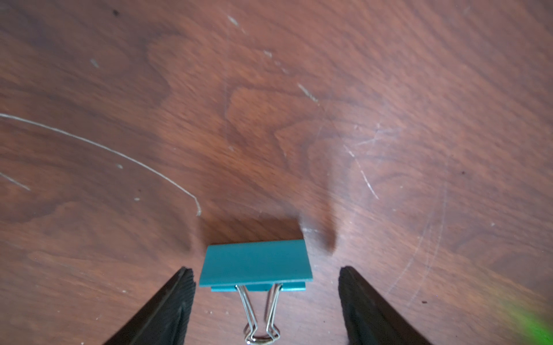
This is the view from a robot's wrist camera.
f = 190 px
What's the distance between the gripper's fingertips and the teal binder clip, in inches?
0.4 in
